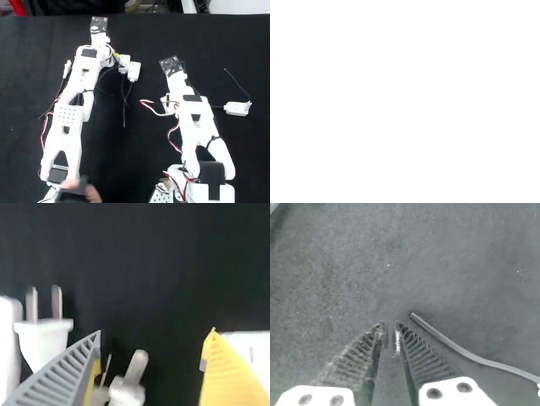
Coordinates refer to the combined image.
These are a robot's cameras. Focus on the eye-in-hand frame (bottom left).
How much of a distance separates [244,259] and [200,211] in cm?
2.9

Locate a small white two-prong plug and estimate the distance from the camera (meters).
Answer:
[125, 394], 0.103 meters

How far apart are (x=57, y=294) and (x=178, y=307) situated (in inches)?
2.07

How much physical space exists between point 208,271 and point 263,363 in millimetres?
44

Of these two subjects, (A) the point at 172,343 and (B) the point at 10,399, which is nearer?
(B) the point at 10,399

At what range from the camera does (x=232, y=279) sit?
4.79 inches

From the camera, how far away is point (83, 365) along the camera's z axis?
0.10 m

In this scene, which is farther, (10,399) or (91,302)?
(91,302)

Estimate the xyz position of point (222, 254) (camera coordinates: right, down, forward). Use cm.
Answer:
(3.9, -2.2, 12.2)

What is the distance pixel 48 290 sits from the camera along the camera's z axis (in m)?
0.11

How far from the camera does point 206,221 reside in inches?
4.84

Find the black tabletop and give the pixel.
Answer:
(140, 230)

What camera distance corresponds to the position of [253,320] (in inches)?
4.77

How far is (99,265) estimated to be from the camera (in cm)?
11.6

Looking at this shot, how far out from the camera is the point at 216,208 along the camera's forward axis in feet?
0.41

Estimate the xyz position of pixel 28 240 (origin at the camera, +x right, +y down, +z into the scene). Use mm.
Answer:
(-47, -28, 114)

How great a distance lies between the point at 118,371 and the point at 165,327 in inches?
1.07

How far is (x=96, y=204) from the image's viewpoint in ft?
0.39
